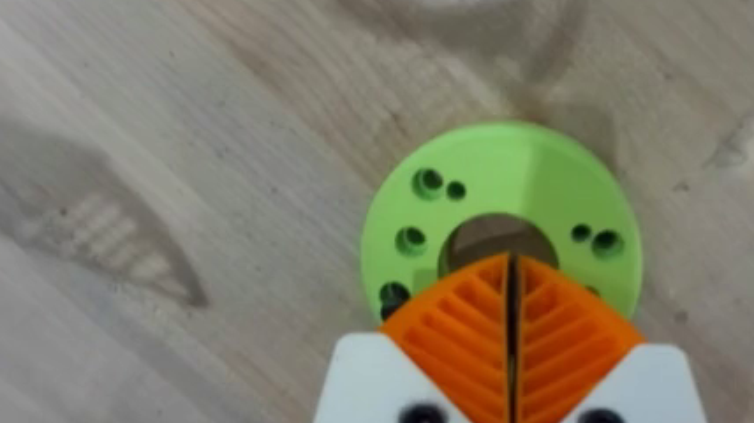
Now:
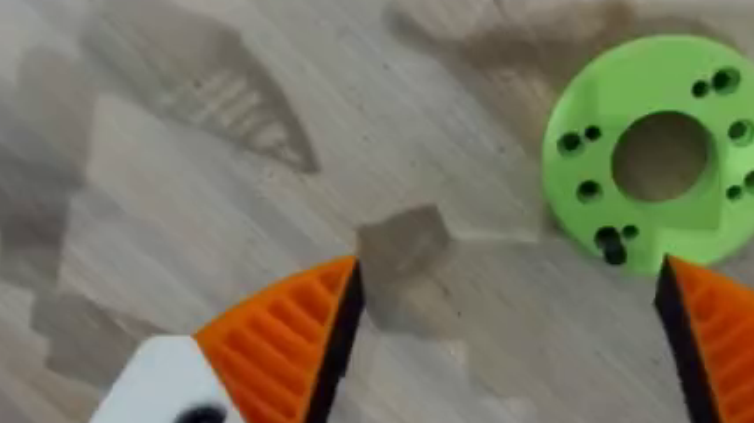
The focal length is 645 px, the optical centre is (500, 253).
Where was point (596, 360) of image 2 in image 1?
out of view
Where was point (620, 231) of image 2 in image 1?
moved
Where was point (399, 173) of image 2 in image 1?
[297, 306]
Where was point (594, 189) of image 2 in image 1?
moved
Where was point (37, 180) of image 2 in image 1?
out of view
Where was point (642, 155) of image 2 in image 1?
hidden
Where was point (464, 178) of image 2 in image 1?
hidden
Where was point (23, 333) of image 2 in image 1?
out of view
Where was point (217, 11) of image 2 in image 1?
[79, 132]
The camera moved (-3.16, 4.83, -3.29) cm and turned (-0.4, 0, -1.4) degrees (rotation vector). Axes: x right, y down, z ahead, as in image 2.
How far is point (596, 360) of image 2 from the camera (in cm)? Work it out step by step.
Match in image 1: out of view, so can't triangulate
Depth ≈ 28.4 cm
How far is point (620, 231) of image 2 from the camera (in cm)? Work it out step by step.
Match in image 1: it moved, so can't triangulate
Depth ≈ 24.8 cm
